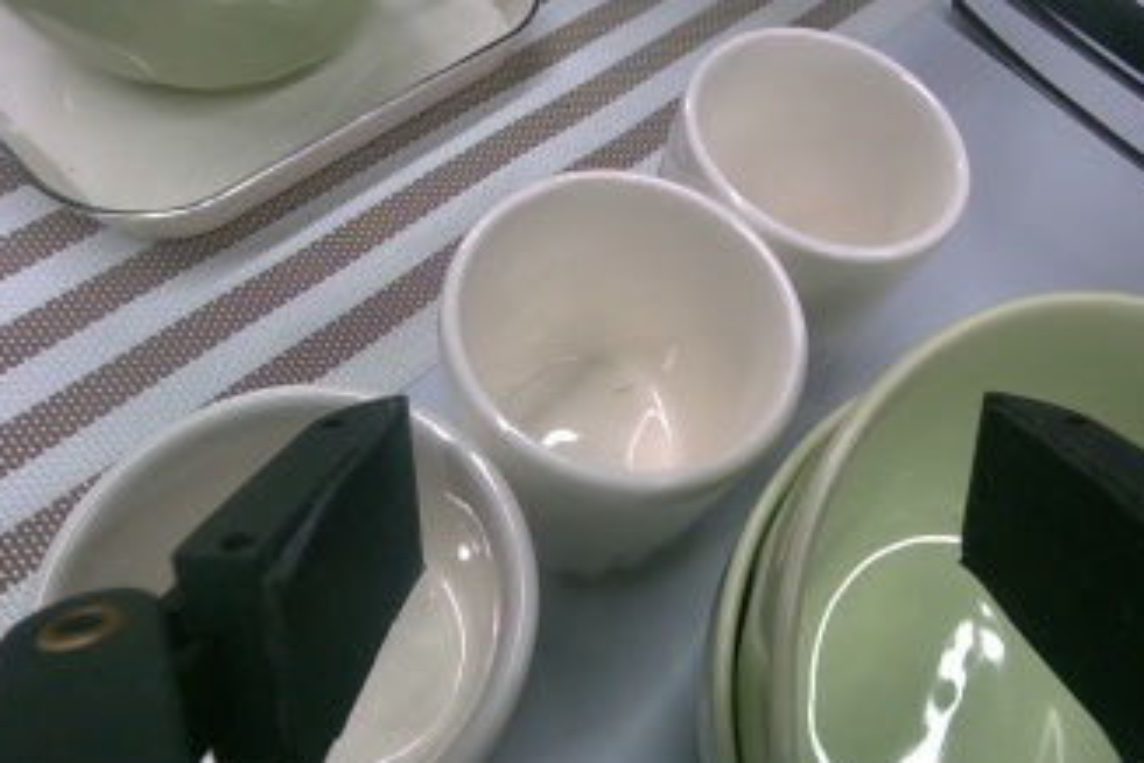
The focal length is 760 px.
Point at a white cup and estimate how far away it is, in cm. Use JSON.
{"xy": [620, 320], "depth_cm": 17.4}
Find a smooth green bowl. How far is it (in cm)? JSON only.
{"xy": [921, 715], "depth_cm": 16.0}
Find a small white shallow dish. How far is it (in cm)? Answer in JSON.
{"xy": [442, 694], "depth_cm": 15.8}
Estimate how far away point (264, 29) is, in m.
0.180
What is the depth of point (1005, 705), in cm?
16.5
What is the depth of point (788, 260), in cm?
14.6
